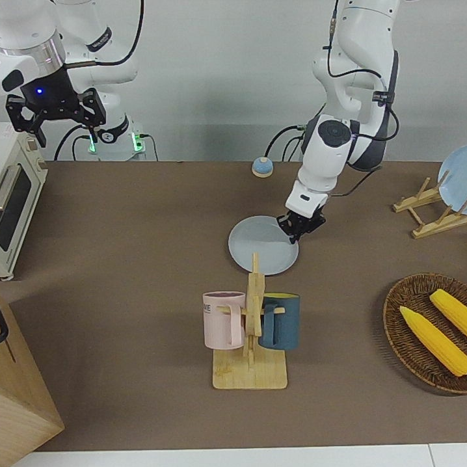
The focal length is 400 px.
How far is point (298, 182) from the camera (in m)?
0.90
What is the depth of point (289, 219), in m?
0.98
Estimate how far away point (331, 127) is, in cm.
80.7
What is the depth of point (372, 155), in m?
0.87
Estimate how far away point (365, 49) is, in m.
0.82
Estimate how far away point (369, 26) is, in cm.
80.2
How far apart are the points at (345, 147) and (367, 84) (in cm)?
49.4
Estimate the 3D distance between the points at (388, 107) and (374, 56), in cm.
10.9
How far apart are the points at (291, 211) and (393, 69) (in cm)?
37.5
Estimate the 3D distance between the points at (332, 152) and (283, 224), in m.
0.25
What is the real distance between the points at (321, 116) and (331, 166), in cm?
14.2
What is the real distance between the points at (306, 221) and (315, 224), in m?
0.04
